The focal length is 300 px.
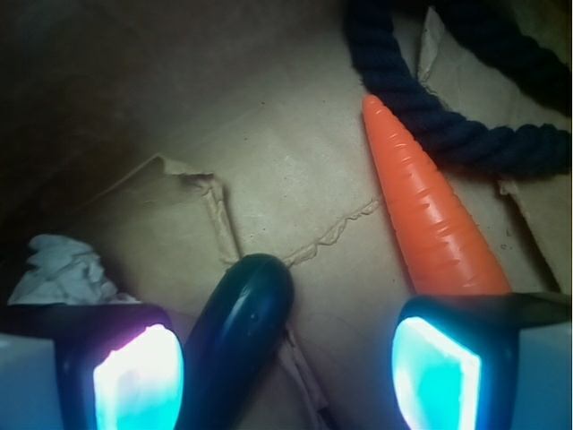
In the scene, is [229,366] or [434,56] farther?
[434,56]

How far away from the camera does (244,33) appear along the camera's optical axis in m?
0.10

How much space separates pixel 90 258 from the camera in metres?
0.09

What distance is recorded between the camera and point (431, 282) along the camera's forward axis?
3.82 inches

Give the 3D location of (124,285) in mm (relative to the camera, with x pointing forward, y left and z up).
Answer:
(114, 58, -26)

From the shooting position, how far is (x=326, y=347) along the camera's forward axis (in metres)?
0.10

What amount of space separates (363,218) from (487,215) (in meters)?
0.05

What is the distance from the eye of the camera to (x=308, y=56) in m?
0.12

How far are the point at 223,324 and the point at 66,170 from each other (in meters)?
0.08

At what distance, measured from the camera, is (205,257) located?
0.373ft

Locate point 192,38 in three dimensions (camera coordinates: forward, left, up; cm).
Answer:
(9.7, 2.7, 6.1)

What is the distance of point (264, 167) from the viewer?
0.389 ft

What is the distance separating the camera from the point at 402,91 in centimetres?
10.8

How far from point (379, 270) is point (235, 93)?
3.51 inches

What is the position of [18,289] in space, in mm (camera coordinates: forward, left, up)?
(85, 78, -22)

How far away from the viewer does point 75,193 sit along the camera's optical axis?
0.376 feet

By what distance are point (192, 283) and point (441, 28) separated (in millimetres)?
148

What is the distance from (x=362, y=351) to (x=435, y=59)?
0.12m
